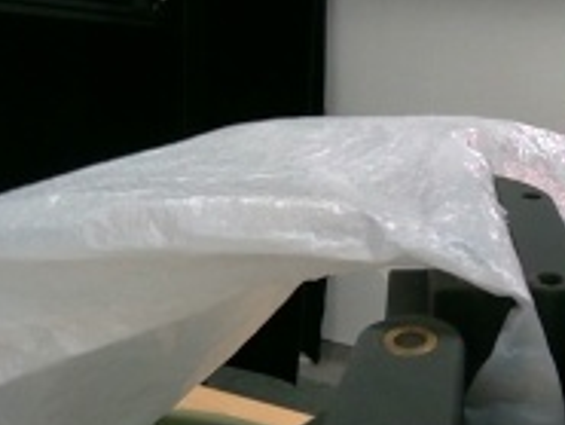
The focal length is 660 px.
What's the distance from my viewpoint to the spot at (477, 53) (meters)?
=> About 1.8 m.
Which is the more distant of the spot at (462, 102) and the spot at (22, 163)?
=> The spot at (462, 102).
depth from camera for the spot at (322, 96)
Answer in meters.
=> About 1.9 m.
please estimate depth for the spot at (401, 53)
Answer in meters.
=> About 1.9 m.
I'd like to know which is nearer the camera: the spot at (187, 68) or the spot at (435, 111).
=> The spot at (187, 68).
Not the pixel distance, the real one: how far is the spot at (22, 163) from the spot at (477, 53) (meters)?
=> About 1.1 m.
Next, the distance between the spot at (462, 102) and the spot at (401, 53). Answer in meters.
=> About 0.2 m.
